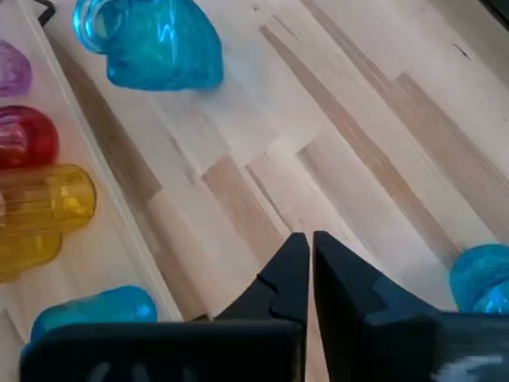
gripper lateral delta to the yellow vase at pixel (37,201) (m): left: 0.21
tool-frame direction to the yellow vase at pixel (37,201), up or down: down
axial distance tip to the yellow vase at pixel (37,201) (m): 0.18
